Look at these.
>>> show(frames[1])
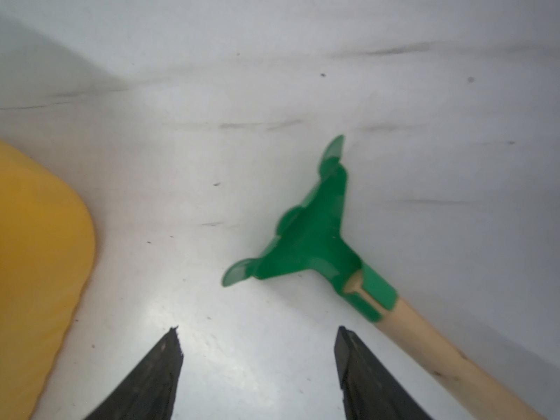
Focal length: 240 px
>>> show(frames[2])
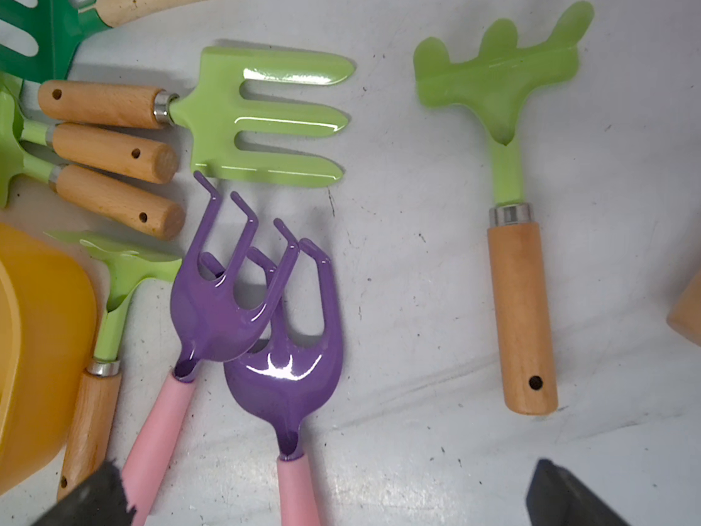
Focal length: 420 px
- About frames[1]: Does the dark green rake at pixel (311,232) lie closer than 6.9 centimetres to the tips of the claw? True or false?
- True
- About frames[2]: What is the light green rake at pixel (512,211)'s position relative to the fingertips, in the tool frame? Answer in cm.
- Right: 8.0 centimetres / up: 1.7 centimetres / forward: 11.6 centimetres
